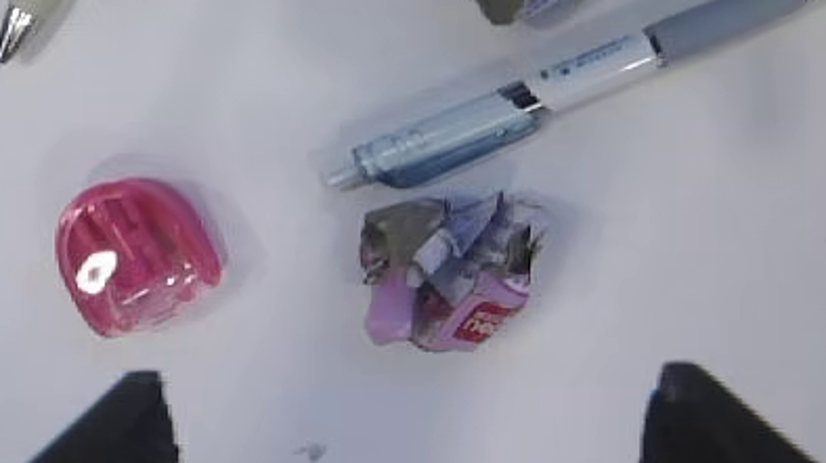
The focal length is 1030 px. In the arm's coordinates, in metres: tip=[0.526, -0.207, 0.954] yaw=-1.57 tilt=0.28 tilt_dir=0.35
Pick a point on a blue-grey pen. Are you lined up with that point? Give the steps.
Blue-grey pen: pixel (464, 135)
Spot straight below the gripper: (446, 179)
Gap right in the image ~ 0.005 m
Gap up in the image ~ 0.013 m
Image right, in the arm's axes = (cos(yaw), sin(yaw)) = (cos(-1.57), sin(-1.57)) = (0.001, -1.000)
Image up, in the arm's axes = (-sin(yaw), cos(yaw)) = (1.000, 0.001)
Move = gap right * image right + gap up * image up = 0.005 * (0.001, -1.000) + 0.013 * (1.000, 0.001) = (0.013, -0.005) m
Target = tip + move = (0.526, -0.207) + (0.013, -0.005) = (0.539, -0.212) m
Distance to move = sqrt(0.013**2 + (-0.005)**2) = 0.014 m
Lined up (within 0.02 m)? 0.014 < 0.02, so yes
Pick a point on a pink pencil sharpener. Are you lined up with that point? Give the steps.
Pink pencil sharpener: pixel (139, 256)
Spot straight below the gripper: (446, 179)
Gap right in the image ~ -0.080 m
Gap up in the image ~ -0.019 m
Image right, in the arm's axes = (cos(yaw), sin(yaw)) = (cos(-1.57), sin(-1.57)) = (0.001, -1.000)
Image up, in the arm's axes = (-sin(yaw), cos(yaw)) = (1.000, 0.001)
Move = gap right * image right + gap up * image up = -0.080 * (0.001, -1.000) + (-0.019) * (1.000, 0.001) = (-0.019, 0.080) m
Target = tip + move = (0.526, -0.207) + (-0.019, 0.080) = (0.507, -0.127) m
Distance to move = sqrt((-0.019)**2 + 0.080**2) = 0.082 m
Lined up (within 0.02 m)? 0.082 >= 0.02, so no
